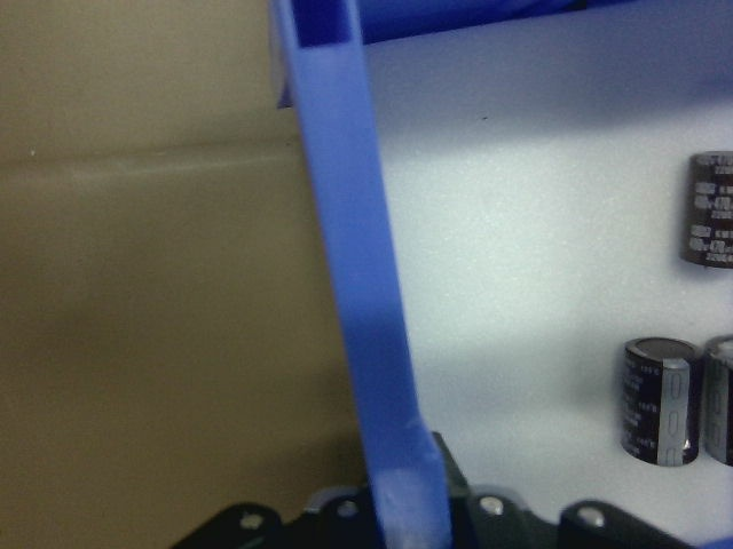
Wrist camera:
Seen from the camera, the spot at pixel (x=198, y=448) lies at a depth of 11.3 inches.
The straight-line distance between the spot at pixel (x=608, y=169) and the spot at pixel (x=198, y=448) is 9.9 inches.
The picture puts the spot at pixel (x=207, y=192) at a depth of 10.2 inches.
The spot at pixel (x=263, y=281) and the spot at pixel (x=222, y=68) are 4.1 inches apart.
The depth at the spot at pixel (x=111, y=33) is 9.4 inches.
